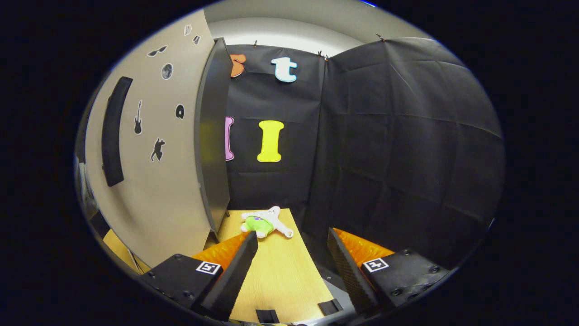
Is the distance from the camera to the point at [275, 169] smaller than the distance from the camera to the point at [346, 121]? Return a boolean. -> False
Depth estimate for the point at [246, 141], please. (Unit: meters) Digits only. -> 0.846
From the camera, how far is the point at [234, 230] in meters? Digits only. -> 0.604
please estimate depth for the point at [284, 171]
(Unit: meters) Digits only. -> 0.984
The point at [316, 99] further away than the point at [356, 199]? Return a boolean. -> True
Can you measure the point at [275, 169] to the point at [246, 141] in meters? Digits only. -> 0.277
